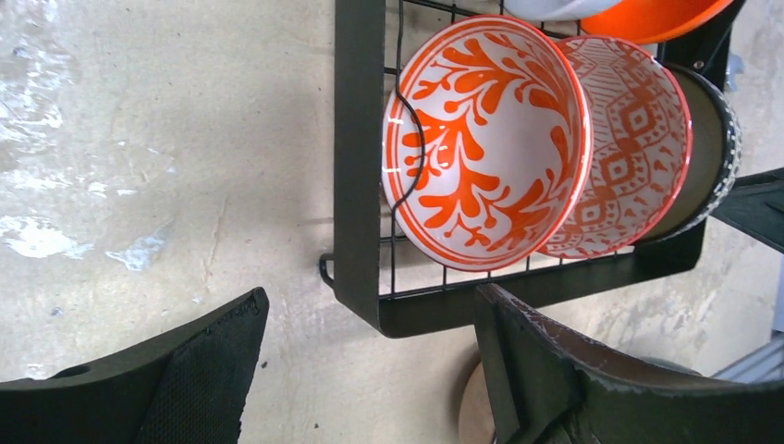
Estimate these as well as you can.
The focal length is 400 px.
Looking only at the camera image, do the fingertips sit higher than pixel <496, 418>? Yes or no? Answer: Yes.
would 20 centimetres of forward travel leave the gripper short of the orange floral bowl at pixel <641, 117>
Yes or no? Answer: no
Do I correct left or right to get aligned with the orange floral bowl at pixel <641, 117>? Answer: Looks like right.
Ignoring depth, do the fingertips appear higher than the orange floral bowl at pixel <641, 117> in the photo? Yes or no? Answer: No.
